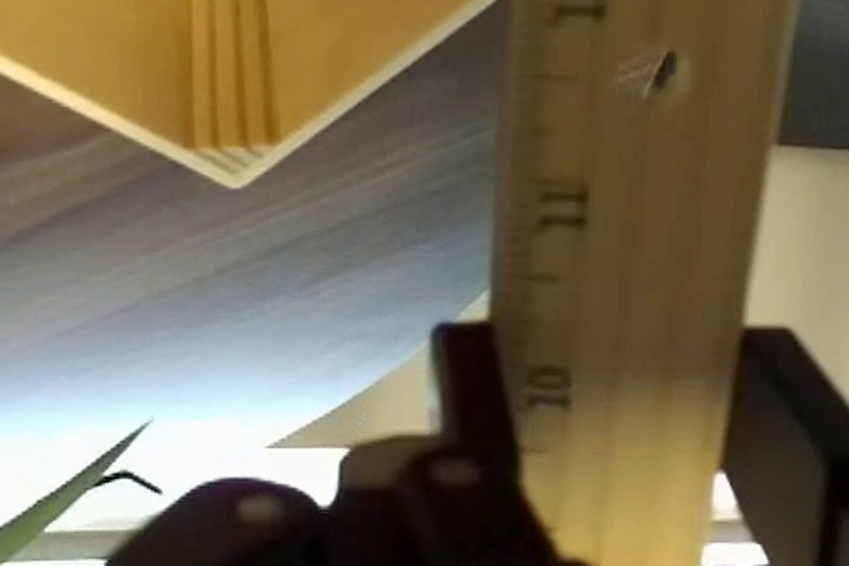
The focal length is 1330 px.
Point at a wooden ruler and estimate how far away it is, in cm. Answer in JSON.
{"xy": [652, 24], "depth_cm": 14.3}
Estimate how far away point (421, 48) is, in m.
0.28
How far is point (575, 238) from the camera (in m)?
0.15
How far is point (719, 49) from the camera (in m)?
0.14
